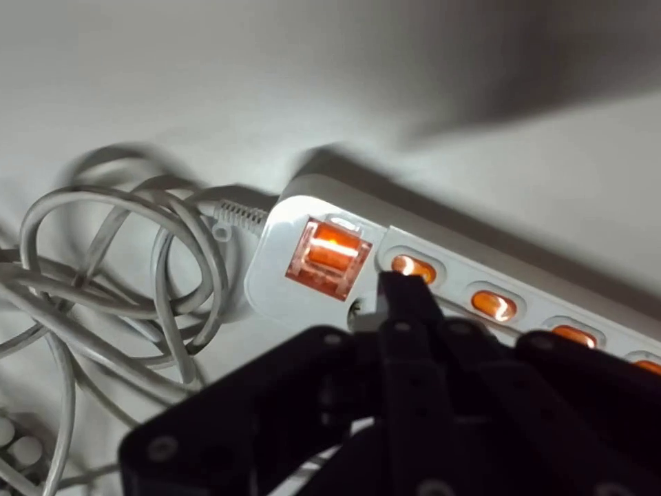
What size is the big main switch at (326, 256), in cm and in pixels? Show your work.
Physical span ~ 3.2 cm
Edges: (297, 244), (359, 271)
Span in the image = sqrt((359 - 297)**2 + (271 - 244)**2) = 68 px
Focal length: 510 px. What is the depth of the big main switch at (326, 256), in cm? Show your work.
Distance from the camera = focal length * physical span / span in the image = 510 * 3.2 / 68 = 24.0 cm
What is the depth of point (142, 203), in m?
0.258
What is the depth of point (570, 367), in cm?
11.2
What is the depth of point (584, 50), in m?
0.224
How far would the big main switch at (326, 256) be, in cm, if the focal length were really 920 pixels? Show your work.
Distance from the camera = focal length * physical span / span in the image = 920 * 3.2 / 68 = 43.3 cm
